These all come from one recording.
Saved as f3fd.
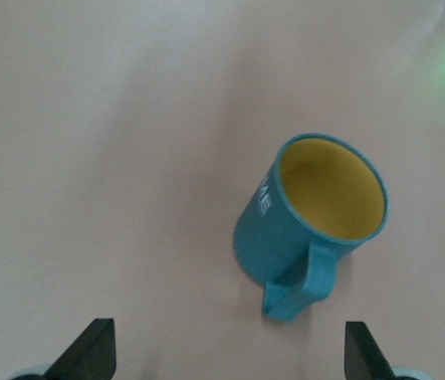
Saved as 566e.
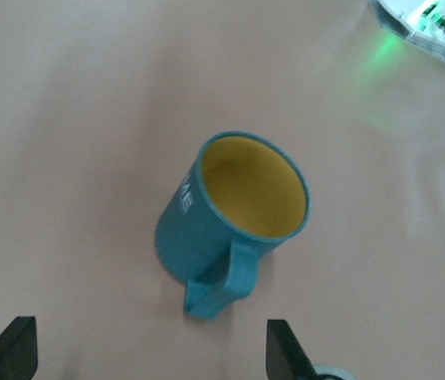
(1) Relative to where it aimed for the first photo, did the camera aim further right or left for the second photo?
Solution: right
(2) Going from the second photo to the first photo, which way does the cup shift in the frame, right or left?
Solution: right
